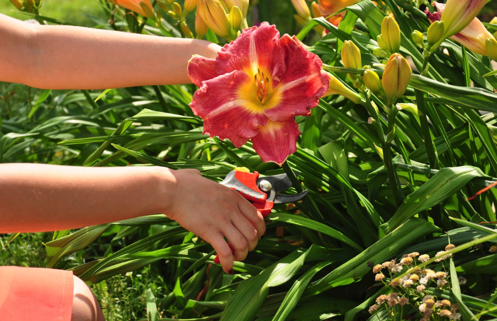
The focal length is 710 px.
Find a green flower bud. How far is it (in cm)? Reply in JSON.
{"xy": [395, 77], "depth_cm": 74.9}
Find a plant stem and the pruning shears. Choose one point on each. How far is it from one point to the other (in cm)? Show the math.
Plant stem: at (388, 158), depth ≈ 83.5 cm
Pruning shears: at (261, 190), depth ≈ 86.3 cm
Offset in the image plane ≈ 15.5 cm
Depth offset = 86.3 - 83.5 = 2.8 cm
Total distance = sqrt(offset in the image plane^2 + depth offset^2) = sqrt(15.5^2 + 2.8^2) = 15.8 cm
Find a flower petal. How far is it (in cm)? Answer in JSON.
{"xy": [298, 82], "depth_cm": 78.5}
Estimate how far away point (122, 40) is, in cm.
96.7
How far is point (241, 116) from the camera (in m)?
0.796
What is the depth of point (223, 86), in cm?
79.1
